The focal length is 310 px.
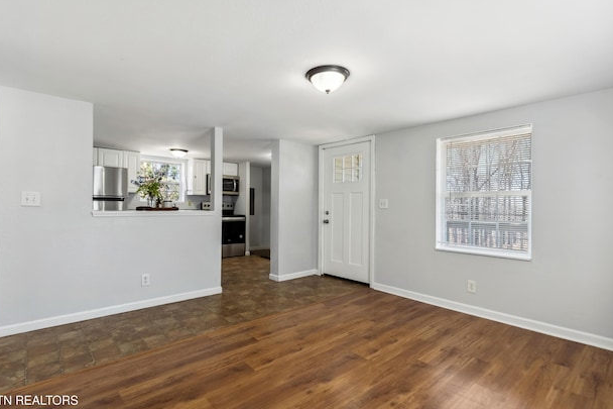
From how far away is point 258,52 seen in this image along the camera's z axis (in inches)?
81.0

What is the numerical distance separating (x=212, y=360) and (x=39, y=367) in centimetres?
118

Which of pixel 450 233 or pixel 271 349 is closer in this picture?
pixel 271 349

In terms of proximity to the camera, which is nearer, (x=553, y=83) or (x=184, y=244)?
(x=553, y=83)

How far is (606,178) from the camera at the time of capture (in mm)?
2562

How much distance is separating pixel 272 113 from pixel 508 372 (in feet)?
10.1

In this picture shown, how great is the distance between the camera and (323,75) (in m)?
2.25

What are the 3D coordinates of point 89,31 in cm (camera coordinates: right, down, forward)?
(-126, -100, 183)

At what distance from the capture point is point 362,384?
6.64 ft

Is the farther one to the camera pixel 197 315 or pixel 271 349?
pixel 197 315

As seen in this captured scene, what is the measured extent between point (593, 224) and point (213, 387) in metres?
3.24

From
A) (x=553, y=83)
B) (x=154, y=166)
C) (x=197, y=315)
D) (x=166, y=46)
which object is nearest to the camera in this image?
(x=166, y=46)

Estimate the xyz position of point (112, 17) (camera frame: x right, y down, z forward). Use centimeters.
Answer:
(-105, -101, 170)

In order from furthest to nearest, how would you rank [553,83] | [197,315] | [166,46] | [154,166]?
[154,166], [197,315], [553,83], [166,46]

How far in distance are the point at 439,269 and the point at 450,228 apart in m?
0.49

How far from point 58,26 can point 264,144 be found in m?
3.46

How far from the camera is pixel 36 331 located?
9.22 feet

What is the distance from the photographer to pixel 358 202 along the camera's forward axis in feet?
15.0

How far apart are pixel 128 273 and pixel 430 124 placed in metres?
3.80

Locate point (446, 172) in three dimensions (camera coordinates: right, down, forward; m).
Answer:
(1.65, -0.38, 3.67)

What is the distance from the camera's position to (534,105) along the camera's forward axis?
115 inches

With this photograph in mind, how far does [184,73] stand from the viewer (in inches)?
94.6

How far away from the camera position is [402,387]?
1.99 meters
